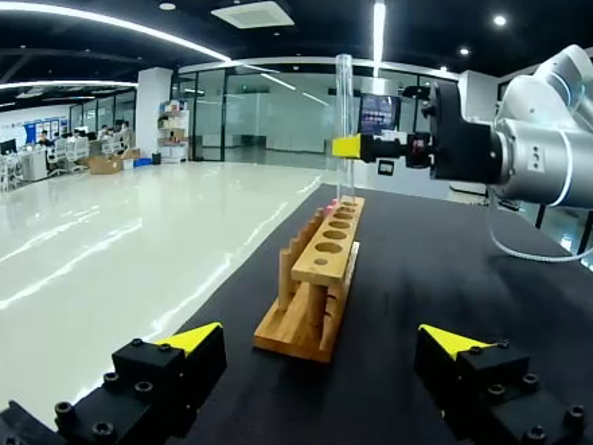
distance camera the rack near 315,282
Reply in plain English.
It's about 0.20 m away.
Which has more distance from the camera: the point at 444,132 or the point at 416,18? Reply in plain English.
That would be the point at 416,18.
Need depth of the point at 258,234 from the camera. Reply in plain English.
Somewhere near 2.69 m.
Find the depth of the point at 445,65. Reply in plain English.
That's 4.04 m.
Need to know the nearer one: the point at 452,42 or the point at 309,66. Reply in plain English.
I'd say the point at 452,42.
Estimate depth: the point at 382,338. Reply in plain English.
It's about 0.25 m away.
